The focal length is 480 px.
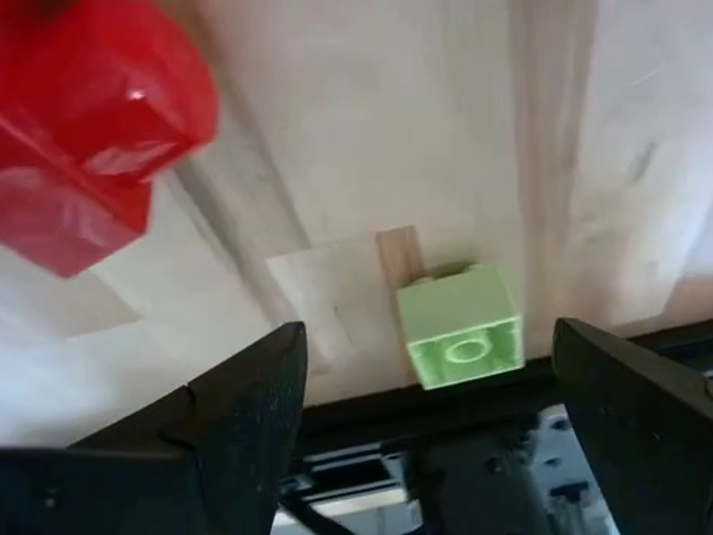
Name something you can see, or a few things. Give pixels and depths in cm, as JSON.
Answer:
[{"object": "red block", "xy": [64, 110], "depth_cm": 7.0}, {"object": "pale green block", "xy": [461, 327], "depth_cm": 13.1}]

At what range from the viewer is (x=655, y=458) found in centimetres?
6.9

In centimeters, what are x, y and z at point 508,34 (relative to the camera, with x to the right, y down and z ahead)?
(3.0, -4.6, 9.4)

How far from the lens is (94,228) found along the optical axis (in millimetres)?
80

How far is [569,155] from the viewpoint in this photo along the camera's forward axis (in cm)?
11.8

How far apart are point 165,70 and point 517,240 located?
0.103 metres

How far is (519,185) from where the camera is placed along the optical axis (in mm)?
124

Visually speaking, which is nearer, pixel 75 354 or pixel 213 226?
pixel 213 226

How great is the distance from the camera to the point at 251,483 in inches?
2.97

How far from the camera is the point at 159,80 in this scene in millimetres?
73

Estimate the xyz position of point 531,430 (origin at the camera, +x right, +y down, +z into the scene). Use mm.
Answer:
(71, 66, 192)

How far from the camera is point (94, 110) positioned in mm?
71

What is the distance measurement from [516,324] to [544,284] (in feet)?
0.109

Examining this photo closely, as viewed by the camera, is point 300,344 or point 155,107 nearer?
point 155,107

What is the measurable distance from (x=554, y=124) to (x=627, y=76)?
0.059 ft

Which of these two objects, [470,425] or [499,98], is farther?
[470,425]

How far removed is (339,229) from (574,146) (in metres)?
0.063

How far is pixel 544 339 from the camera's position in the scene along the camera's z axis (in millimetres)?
186
